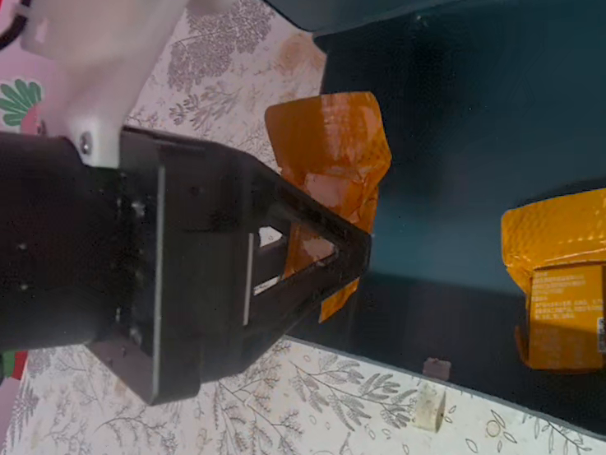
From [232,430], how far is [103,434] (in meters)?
0.181

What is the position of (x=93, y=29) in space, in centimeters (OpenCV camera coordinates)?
(-5.4, -4.8, 17.2)

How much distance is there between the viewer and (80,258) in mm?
150

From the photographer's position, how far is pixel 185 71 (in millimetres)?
573

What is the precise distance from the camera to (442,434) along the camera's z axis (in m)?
0.267

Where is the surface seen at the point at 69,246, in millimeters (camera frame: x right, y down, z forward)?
(-55, 6, 148)

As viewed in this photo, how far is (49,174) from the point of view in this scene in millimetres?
148

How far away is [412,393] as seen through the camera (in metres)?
0.288

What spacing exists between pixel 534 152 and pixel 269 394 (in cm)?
22.0

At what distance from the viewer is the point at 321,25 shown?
0.325 m

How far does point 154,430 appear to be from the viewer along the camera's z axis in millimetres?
456

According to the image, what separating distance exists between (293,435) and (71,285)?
0.744 ft

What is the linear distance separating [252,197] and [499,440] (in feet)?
0.546

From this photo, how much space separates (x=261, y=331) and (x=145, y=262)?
3.7 centimetres

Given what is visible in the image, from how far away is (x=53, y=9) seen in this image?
0.171 metres

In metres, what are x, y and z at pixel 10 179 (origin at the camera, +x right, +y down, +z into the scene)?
(-0.063, -0.008, 0.142)

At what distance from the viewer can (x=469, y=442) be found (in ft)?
0.836
